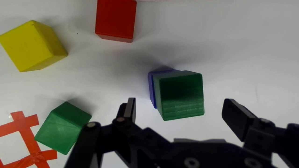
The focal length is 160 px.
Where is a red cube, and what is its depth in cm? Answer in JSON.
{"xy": [115, 18], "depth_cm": 20.8}
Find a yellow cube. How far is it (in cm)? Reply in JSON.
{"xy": [30, 46], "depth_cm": 20.2}
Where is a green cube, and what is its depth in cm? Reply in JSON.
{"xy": [182, 98], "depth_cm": 17.9}
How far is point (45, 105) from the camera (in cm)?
26.2
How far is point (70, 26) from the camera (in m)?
0.249
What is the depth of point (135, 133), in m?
0.095
